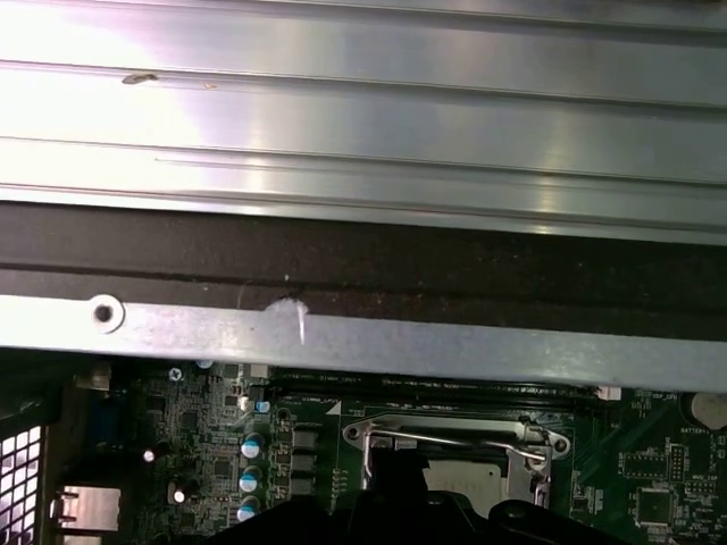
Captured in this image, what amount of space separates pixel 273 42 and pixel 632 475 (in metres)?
0.275

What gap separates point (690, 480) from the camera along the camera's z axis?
0.204 metres

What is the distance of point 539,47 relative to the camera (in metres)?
0.232

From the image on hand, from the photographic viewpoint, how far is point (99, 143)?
0.781ft

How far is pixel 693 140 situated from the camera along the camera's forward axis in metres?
0.235

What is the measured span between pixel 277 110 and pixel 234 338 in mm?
207

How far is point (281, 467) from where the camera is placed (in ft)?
0.664

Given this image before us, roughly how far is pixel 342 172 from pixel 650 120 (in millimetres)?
165

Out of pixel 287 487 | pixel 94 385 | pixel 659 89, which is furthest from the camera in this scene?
pixel 659 89

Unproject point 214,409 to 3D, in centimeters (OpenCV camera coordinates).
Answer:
(-6.8, 5.9, 20.3)

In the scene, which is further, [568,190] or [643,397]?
[568,190]

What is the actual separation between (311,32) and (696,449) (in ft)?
0.907

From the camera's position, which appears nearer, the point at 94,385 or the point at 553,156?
the point at 94,385

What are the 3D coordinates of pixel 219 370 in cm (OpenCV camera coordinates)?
(-6.5, 4.2, 20.4)

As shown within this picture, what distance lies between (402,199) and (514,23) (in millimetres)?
108

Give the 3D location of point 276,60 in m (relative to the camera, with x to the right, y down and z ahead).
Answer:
(-0.046, -0.115, 0.235)

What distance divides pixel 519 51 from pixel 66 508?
29.3 centimetres

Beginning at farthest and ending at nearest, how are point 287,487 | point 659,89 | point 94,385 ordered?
1. point 659,89
2. point 287,487
3. point 94,385

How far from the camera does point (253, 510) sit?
0.195 m

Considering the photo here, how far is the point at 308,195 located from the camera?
0.243 m

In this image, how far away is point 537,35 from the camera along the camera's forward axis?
232 mm

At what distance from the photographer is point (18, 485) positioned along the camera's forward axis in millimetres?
156
